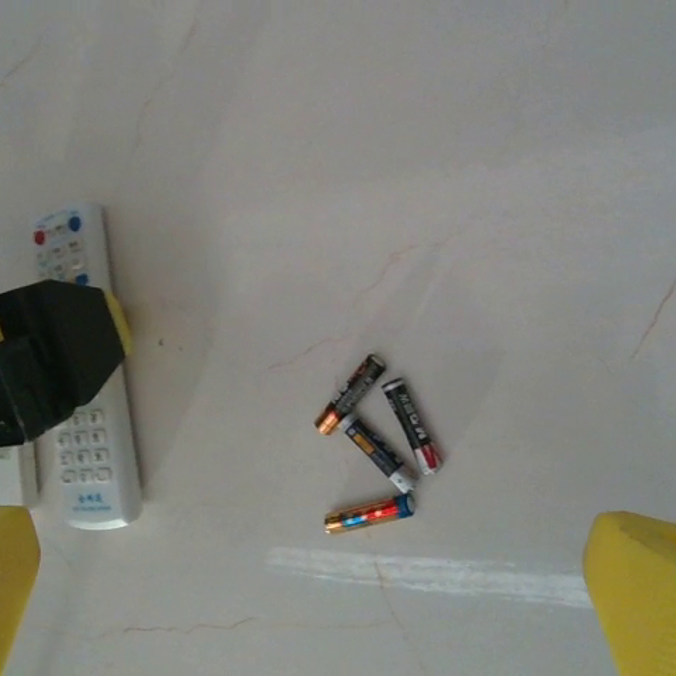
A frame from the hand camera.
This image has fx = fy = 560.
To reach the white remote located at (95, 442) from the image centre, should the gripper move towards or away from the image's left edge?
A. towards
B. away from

A

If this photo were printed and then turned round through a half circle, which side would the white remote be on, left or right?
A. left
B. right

B

